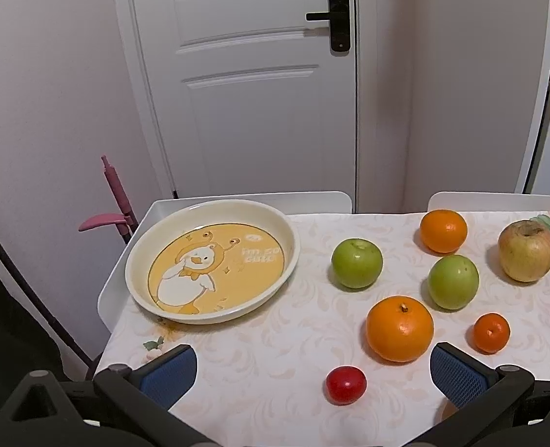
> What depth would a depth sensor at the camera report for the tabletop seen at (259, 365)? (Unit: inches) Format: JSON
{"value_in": 12.2}
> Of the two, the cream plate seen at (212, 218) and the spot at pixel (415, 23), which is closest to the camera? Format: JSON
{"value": "cream plate seen at (212, 218)"}
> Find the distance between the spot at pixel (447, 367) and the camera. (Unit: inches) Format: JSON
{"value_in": 4.5}
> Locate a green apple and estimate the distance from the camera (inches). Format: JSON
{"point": [357, 262], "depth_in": 13.7}
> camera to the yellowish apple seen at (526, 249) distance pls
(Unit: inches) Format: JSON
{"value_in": 12.4}
